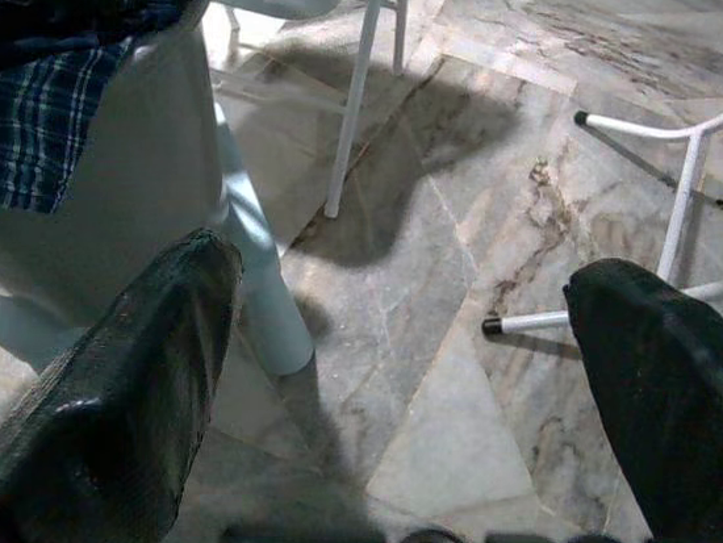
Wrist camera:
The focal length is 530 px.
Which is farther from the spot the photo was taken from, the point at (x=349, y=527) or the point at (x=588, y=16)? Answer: The point at (x=588, y=16)
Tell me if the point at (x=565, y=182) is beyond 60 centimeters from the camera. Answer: Yes
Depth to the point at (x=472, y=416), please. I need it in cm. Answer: About 80.1 centimeters
